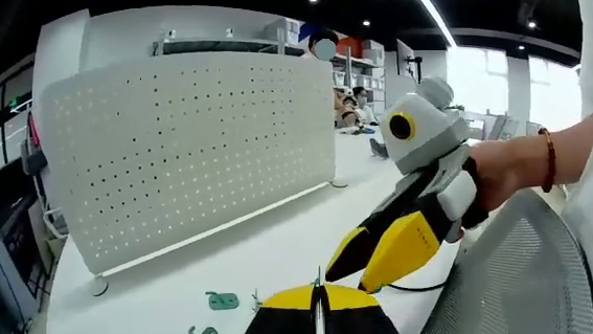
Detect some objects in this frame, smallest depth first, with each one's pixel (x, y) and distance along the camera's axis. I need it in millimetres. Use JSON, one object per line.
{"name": "green plastic hook", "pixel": [217, 301], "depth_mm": 258}
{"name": "white pegboard panel", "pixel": [146, 156], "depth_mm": 307}

